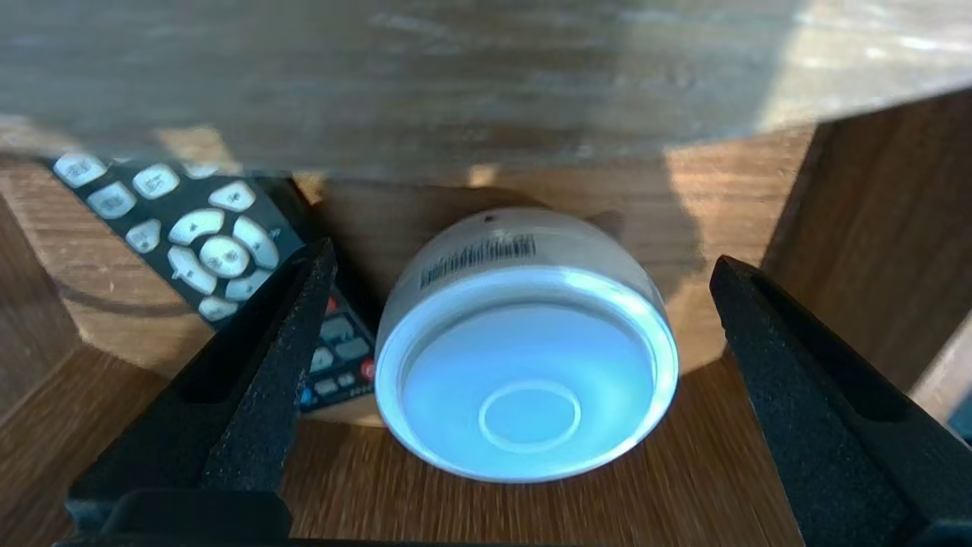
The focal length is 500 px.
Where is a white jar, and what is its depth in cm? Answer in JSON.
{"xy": [524, 380], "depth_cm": 11.9}
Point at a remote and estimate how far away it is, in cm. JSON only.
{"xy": [206, 251], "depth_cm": 14.4}
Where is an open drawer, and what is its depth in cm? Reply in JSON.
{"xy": [721, 472], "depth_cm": 16.5}
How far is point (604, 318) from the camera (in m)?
0.112
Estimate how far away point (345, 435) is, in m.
0.209
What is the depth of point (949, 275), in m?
0.114
